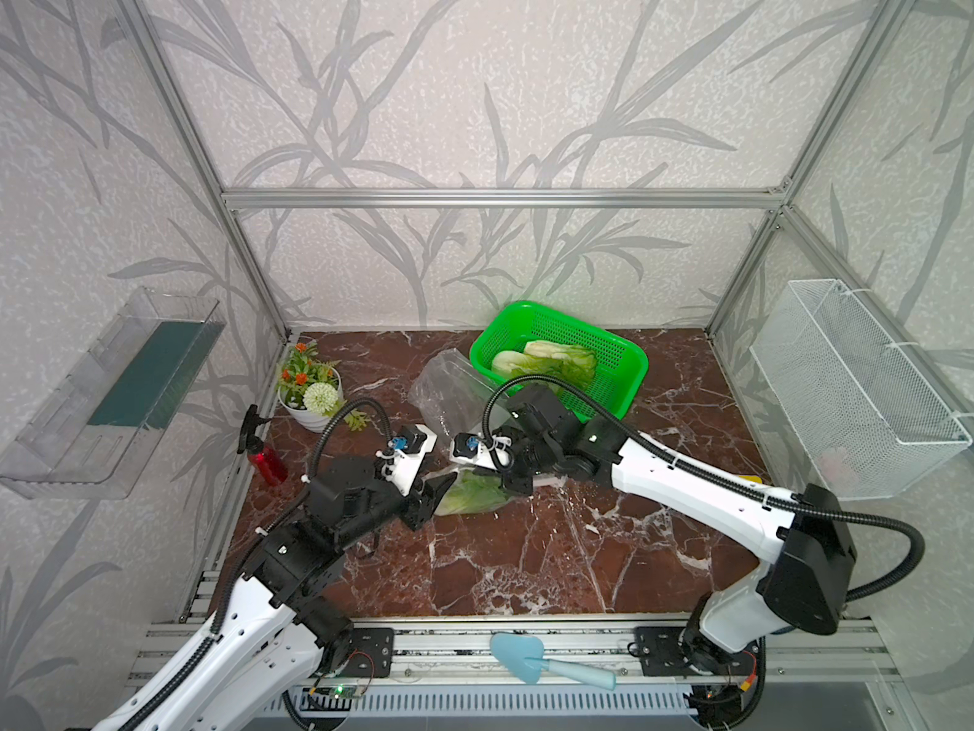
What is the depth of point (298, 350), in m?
0.922
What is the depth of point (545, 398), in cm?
59.5
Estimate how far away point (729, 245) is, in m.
1.080
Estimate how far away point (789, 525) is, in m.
0.434
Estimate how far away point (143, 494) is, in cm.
77.1
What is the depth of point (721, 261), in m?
1.114
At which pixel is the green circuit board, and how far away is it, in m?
(335, 691), 0.717 m
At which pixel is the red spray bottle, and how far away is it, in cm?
(273, 470), 91.6 cm
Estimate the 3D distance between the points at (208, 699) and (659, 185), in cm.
110.0
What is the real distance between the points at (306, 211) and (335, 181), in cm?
10.3
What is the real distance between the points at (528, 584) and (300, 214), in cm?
90.2
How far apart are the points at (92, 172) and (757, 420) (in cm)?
137.7
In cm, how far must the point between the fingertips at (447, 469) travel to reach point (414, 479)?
10.5
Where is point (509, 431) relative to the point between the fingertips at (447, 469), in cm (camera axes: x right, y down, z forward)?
9.7, -5.9, -0.2
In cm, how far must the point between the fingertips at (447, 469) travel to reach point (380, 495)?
13.4
